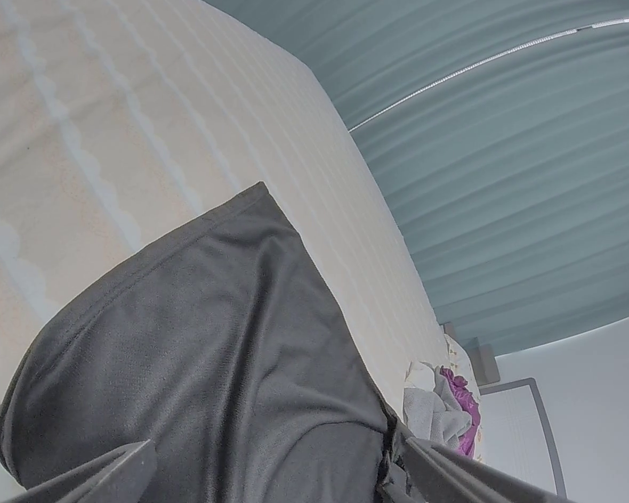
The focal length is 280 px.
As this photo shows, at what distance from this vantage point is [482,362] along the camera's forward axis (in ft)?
5.160

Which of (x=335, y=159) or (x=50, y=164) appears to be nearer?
(x=50, y=164)

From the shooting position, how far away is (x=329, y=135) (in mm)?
857

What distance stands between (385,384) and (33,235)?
1.646 ft

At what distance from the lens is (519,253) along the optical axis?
4.697 feet

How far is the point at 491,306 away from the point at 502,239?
43.5 centimetres

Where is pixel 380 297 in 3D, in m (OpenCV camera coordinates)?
(0.145, 0.096, 0.596)

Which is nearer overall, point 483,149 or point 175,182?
point 175,182

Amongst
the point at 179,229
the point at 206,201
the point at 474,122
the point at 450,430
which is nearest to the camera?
the point at 179,229

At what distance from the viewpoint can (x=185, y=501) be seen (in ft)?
0.336

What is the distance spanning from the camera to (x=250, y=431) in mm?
171

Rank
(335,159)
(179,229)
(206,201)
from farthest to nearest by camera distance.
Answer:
(335,159) → (206,201) → (179,229)

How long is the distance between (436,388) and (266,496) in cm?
57.8

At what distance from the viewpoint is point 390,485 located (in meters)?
0.291

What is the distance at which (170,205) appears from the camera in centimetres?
21.0

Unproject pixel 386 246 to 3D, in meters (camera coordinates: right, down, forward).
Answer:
(0.226, -0.018, 0.873)

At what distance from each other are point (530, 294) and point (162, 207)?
1953 millimetres

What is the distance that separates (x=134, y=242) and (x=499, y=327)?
2022 millimetres

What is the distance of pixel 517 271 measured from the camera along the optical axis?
146.6cm

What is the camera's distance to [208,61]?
1.264ft

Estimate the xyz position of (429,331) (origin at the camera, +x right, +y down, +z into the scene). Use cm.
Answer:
(45.8, 29.8, 102.5)

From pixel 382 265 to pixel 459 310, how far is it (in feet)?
4.111

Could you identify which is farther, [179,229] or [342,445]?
[342,445]
